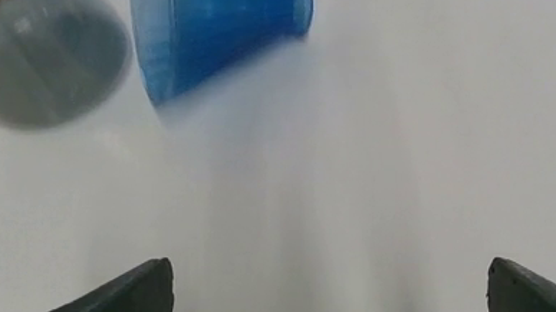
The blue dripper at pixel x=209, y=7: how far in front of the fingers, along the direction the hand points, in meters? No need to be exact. 0.15 m
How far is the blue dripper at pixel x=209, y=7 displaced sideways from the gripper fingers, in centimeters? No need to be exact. 5 cm to the left
